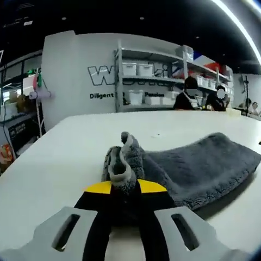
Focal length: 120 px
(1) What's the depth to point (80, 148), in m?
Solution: Depth: 0.311 m.
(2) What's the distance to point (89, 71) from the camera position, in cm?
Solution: Somewhere near 217.2 cm.
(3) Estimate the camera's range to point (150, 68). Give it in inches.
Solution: I'd say 76.8 in.
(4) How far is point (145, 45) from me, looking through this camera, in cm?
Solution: Close to 236.1 cm.
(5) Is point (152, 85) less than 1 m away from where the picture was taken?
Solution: No.
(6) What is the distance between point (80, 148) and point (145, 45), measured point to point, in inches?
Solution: Looks like 120.8 in.
